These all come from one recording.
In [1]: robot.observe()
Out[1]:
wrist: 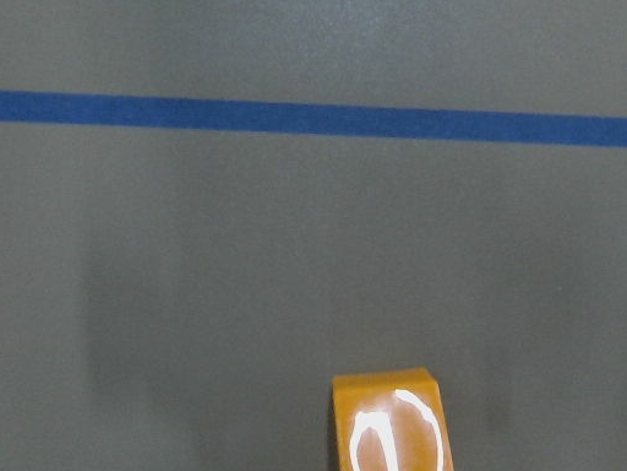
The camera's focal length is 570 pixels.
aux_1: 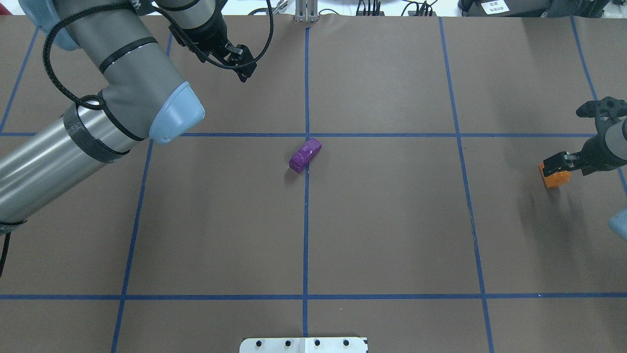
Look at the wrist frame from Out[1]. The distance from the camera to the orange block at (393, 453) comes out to 15.3 cm.
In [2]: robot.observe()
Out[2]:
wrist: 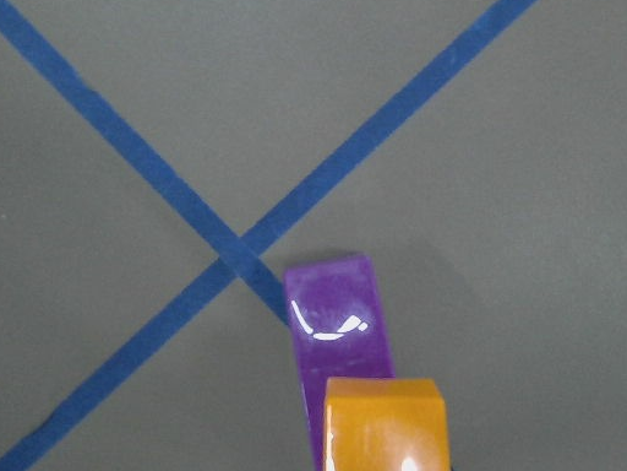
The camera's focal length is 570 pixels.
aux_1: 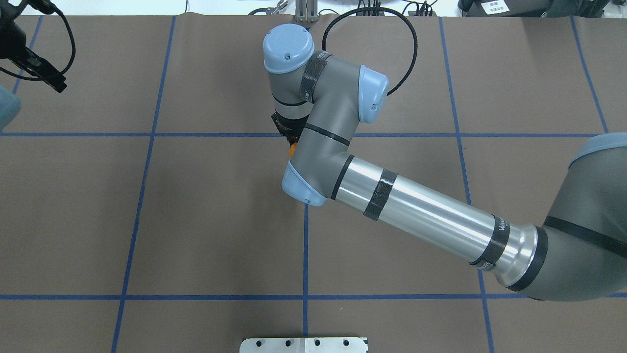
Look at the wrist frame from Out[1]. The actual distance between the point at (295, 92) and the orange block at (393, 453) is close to 11.3 cm.
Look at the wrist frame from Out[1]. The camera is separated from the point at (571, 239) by 18.3 cm.
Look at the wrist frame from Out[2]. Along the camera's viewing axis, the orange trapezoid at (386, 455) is 13.8 cm out.
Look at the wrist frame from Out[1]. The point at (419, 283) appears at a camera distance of 18.2 cm.
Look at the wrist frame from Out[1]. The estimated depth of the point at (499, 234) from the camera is 18.3 cm.
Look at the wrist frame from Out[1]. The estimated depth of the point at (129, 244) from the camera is 18.2 cm.
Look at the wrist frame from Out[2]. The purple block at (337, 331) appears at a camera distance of 19.3 cm.
